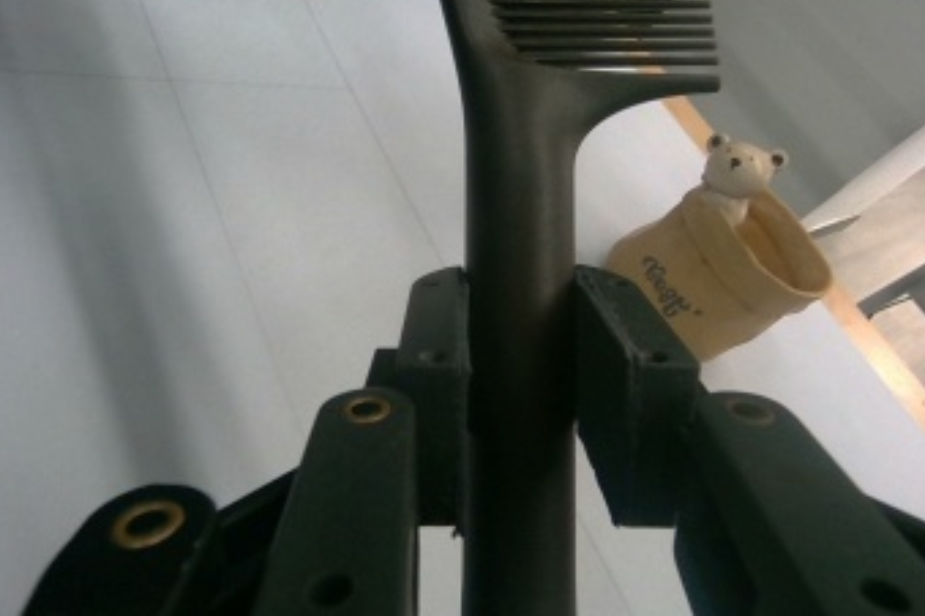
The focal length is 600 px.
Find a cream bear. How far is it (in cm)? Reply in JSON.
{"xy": [740, 167], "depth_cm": 25.7}
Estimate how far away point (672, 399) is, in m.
0.07
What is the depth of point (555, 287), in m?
0.09
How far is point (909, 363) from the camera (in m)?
1.79
